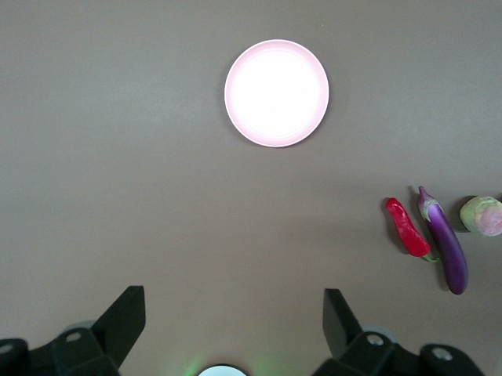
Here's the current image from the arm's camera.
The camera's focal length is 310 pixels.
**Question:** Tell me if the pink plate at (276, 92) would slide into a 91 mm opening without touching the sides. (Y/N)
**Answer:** N

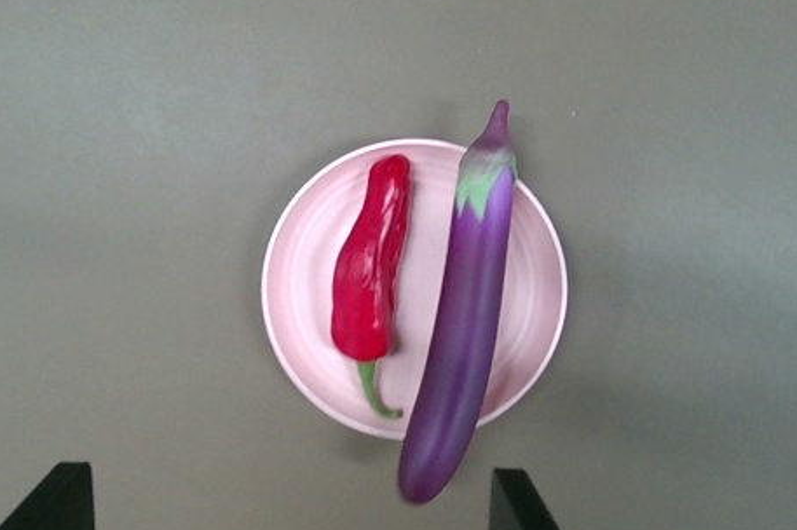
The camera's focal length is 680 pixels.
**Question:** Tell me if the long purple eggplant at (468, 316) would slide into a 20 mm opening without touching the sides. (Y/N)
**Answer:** N

